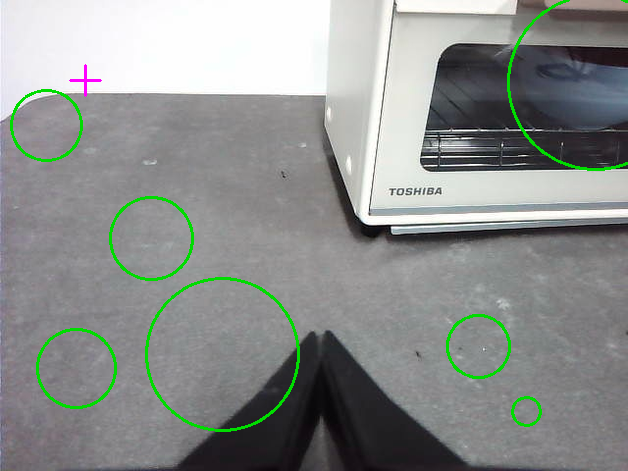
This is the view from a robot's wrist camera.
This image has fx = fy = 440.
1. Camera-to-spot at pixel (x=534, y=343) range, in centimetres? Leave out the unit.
28.8
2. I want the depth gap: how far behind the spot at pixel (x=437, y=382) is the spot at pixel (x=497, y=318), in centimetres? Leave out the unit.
4.7
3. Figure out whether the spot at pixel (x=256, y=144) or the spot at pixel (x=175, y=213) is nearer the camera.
spot at pixel (x=175, y=213)
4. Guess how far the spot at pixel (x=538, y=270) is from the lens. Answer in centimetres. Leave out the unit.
35.4
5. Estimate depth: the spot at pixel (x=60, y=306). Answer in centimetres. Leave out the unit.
29.5
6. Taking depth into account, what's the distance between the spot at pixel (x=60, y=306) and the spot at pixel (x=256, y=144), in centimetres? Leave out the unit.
30.3
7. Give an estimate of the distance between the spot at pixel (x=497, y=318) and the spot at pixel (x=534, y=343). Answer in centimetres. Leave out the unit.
2.7
